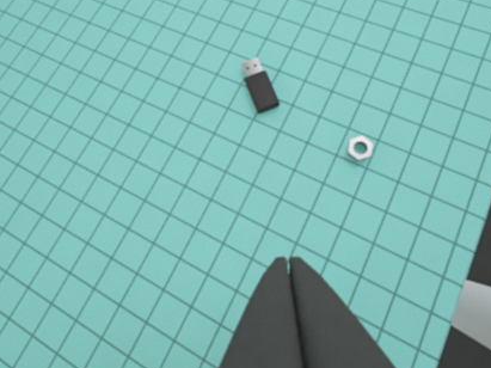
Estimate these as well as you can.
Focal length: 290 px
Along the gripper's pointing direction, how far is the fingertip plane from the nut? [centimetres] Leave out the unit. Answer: 7.0
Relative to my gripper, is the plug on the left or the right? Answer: left
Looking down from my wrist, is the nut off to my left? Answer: no
